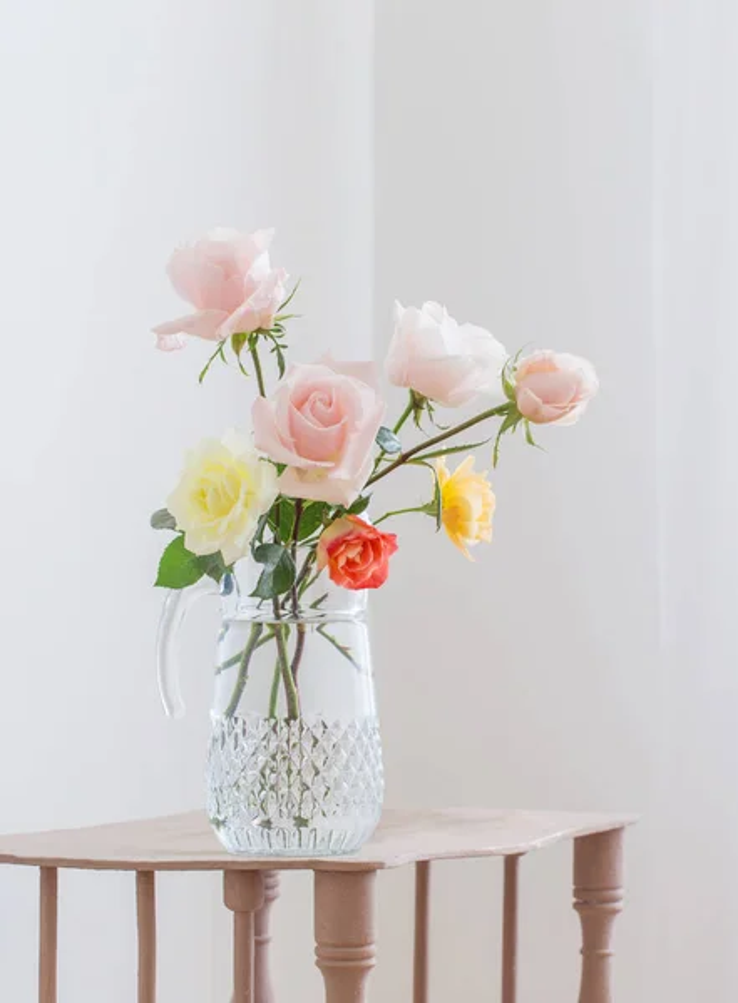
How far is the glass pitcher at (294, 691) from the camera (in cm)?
192.0
